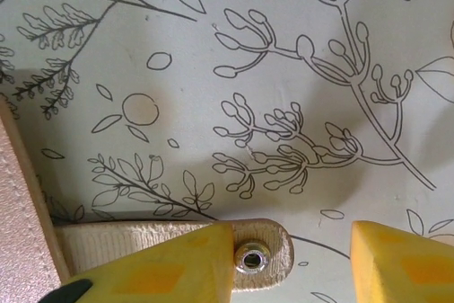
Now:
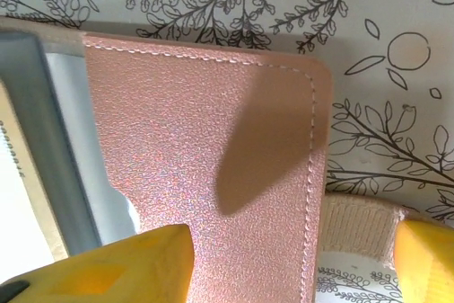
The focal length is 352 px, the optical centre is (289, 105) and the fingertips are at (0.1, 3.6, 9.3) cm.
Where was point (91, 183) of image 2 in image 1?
out of view
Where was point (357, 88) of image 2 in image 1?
[106, 144]
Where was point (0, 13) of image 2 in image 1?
out of view
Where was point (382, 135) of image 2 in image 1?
[140, 183]
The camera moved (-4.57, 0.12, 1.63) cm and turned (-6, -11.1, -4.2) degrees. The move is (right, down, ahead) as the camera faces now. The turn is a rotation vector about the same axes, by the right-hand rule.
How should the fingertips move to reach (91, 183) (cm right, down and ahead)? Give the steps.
Same point in image 1: out of view, so can't triangulate
Estimated depth ≈ 10.3 cm
Right of the camera = (x − centre x) × depth ÷ focal length = (91 − 289) × 10.3 ÷ 352 = -5.8 cm
Down from the camera = (y − centre y) × depth ÷ focal length = (183 − 105) × 10.3 ÷ 352 = 2.3 cm
Offset = (right, down, depth) − fingertips = (-5.8, 2.3, 10.3) − (0.1, 3.6, 9.3) = (-5.9, -1.3, 1.0) cm
Between the fingers? no
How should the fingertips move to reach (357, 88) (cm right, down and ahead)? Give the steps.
Same point in image 1: (106, 144)
Lens distortion: small
Without the rotation = (106, 144) rotated by (6, 11.1, 4.2) degrees = (185, 95)
Parallax in x = 185 − 357 = -172 px
Pixels from centre = 185 − 289 = -104 px
Depth = (focal length × move right − pixels from centre × move ahead) ÷ parallax = (352 × (-4.57) − (-104) × 1.63) ÷ (-172) = (-1608.64 − (-169.52)) ÷ (-172) = -1439.12 ÷ (-172) = 8.4 cm
Right of the camera = (x − centre x) × depth ÷ focal length = (357 − 289) × 8.4 ÷ 352 = 1.6 cm
Down from the camera = (y − centre y) × depth ÷ focal length = (88 − 105) × 8.4 ÷ 352 = -0.4 cm
Offset = (right, down, depth) − fingertips = (1.6, -0.4, 8.4) − (0.1, 3.6, 9.3) = (1.5, -4.0, -0.9) cm
Between the fingers? no
